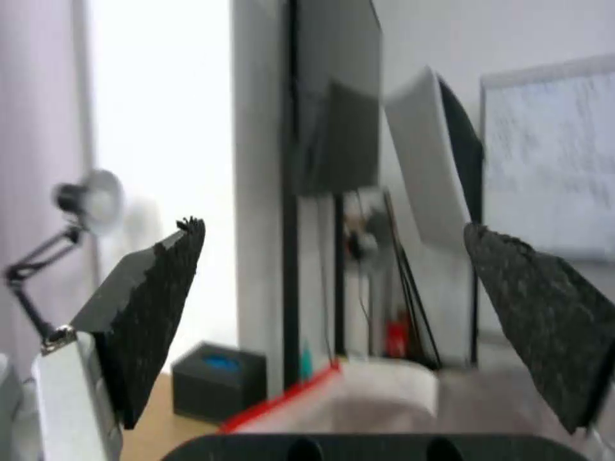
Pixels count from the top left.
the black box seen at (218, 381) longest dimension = 22.8 centimetres
